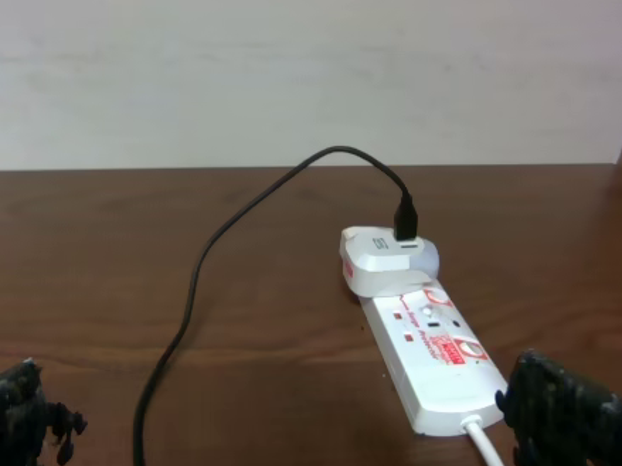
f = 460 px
Question: What's the spatial distance between point <92, 37> and the socket @ <424, 347>? (in mm) Digits only.
Answer: 485

Question: Tell me the distance between the camera and point <335, 401>. (in mm) Digits only.
Answer: 303

Question: Could you estimate how far point <255, 112> is from the camera? (in mm) Digits only.
Answer: 587

Question: Is it the case that point <111, 242> is closer to the camera than the socket @ <424, 347>?
Answer: no

Question: How far is point <92, 37> from where the picture was taken? (in mm) Digits only.
Answer: 507

Question: Which of these two is further from the camera: point <204, 349>, point <136, 199>?
Answer: point <136, 199>

Question: From where this photo was taken, how far away is point <379, 405>? (in mm) Digits only.
Answer: 303

